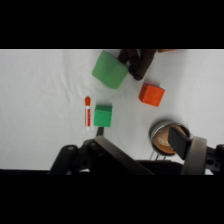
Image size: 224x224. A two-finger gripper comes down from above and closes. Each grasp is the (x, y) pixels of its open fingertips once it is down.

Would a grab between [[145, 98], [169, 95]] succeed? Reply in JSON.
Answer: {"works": false, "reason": "finger_hits_object"}

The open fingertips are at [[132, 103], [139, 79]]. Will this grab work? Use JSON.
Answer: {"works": false, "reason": "misses"}

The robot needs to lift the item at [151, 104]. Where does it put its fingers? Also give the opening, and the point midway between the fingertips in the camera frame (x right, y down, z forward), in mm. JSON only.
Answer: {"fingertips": [[147, 106], [155, 82]], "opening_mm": 80, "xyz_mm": [126, -61, 392]}

